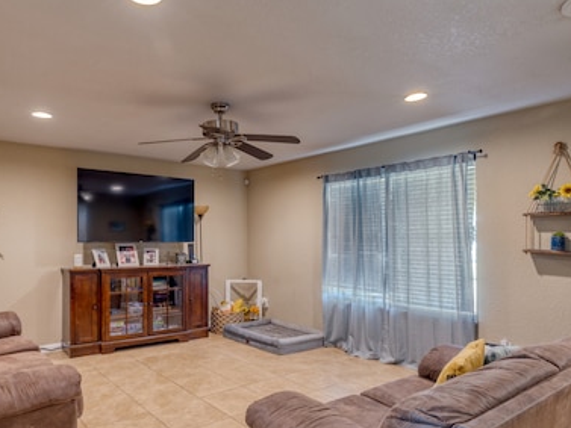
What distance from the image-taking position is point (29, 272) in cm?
443

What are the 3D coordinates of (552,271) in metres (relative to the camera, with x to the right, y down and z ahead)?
(2.10, 0.48, 3.61)

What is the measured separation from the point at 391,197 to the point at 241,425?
285cm

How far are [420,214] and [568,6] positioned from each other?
245cm

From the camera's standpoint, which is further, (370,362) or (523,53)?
(370,362)

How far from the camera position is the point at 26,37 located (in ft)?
6.98

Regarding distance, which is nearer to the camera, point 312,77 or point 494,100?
point 312,77

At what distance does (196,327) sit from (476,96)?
3.98 metres

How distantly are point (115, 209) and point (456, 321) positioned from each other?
3961mm

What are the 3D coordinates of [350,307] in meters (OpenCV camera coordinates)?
(0.74, 1.12, 4.97)

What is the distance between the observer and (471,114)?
3.91m

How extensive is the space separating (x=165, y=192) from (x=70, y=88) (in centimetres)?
264

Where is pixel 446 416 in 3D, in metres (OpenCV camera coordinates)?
(0.44, 0.57, 1.18)

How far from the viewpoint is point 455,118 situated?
4.05 meters

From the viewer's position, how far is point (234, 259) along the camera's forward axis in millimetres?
6360

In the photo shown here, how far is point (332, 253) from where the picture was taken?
5.22 meters

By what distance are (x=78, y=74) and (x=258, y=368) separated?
10.1 ft

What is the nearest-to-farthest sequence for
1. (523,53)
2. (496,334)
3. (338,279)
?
(523,53), (496,334), (338,279)

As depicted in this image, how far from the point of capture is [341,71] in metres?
2.83

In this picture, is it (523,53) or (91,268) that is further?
(91,268)

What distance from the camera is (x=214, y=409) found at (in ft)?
10.1

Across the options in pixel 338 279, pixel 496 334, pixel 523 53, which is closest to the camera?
pixel 523 53

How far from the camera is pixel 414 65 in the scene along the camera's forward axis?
278 cm
